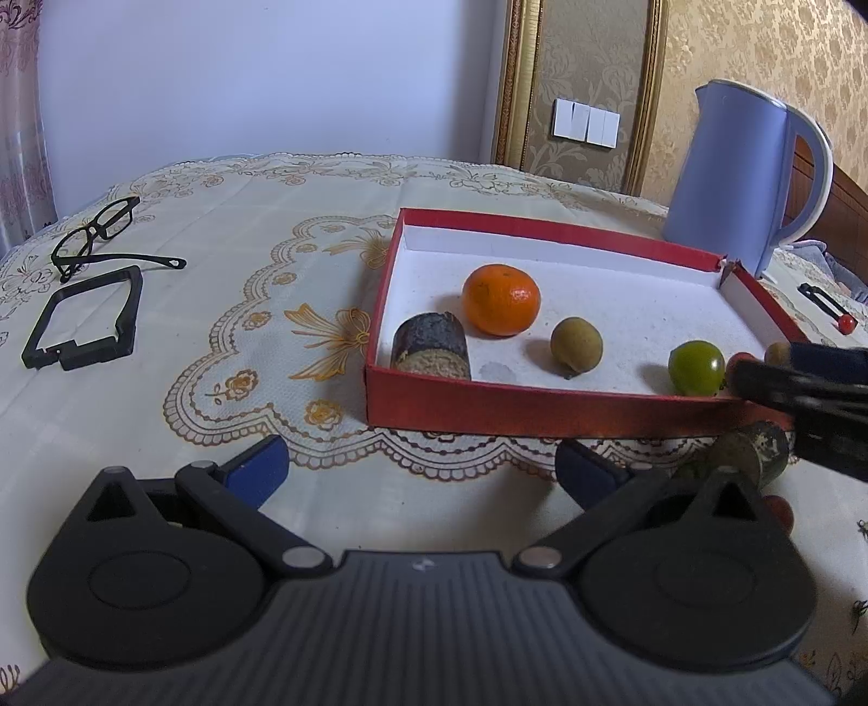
Looking at the picture, what's the actual width of the orange mandarin seen at (502,299)? Round it. Tell me briefly. Answer: Somewhere near 4cm.
Which is farther out, the red box lid seen at (521,412) or the orange mandarin seen at (502,299)? Tell me briefly. Answer: It would be the orange mandarin.
Next, the distance between the orange mandarin seen at (502,299) and the red box lid seen at (521,412). Round it. Tell me briefly. Answer: roughly 7cm
dist the brown longan seen at (576,345) to the blue electric kettle seen at (746,177)? Round it. Tell me briefly. Answer: 35cm
Which one's nearer, the blue electric kettle seen at (746,177) or the green tomato seen at (696,368)? Tell me briefly. Answer: Should be the green tomato.
